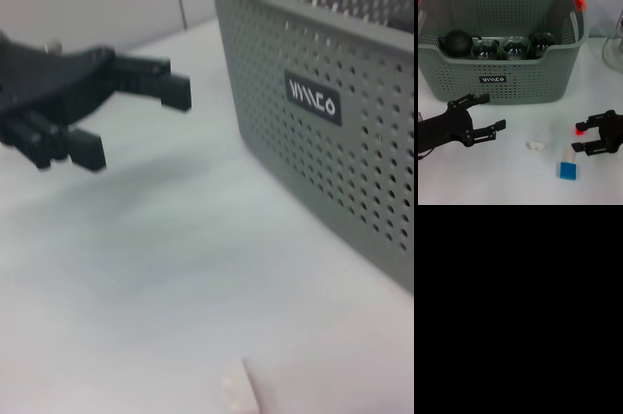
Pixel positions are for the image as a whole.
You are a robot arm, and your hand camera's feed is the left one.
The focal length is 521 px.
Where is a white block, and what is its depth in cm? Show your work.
Pixel: (237, 392)
Edges: (223, 395), (252, 386)
Apparent span = sqrt((252 - 223)**2 + (395 - 386)**2) = 30 px
Real span ~ 1.7 cm
Depth = focal length * real span / apparent span = 521 * 1.7 / 30 = 29.5 cm
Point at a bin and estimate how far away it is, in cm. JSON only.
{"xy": [345, 138], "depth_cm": 29.8}
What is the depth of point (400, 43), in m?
0.220
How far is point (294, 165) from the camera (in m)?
0.375
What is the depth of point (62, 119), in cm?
31.4
